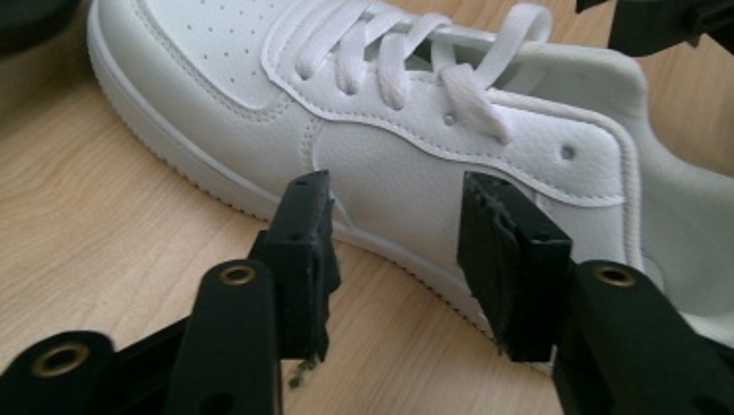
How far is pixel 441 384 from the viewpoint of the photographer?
182 mm

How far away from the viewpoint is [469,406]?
7.21 inches

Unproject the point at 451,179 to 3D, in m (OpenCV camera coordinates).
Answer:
(0.027, -0.009, 0.140)

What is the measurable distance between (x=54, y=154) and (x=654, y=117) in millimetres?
373

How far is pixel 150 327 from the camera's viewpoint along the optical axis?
0.153 m

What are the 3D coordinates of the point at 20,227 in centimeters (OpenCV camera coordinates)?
(-12.6, 0.7, 15.0)

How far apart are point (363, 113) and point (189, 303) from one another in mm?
97

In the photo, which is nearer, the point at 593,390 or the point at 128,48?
the point at 593,390

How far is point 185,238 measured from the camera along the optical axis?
169 millimetres

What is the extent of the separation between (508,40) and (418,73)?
30mm

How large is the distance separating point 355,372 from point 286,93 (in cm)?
11.1

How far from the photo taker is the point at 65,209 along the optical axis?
0.158m

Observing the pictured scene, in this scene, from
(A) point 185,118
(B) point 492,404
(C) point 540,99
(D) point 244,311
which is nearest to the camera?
(D) point 244,311

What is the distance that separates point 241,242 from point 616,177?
0.446 feet

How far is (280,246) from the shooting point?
0.076m

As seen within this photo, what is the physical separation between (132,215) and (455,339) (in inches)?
5.74

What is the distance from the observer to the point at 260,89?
0.146 m

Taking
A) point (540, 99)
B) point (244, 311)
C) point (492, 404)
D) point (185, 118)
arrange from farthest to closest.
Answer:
point (492, 404), point (185, 118), point (540, 99), point (244, 311)

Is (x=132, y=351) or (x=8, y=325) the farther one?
(x=8, y=325)

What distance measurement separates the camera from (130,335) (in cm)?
14.9

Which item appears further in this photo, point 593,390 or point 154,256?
point 154,256

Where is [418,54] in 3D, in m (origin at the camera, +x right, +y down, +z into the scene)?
(0.018, -0.054, 0.150)

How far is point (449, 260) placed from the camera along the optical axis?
0.158 metres
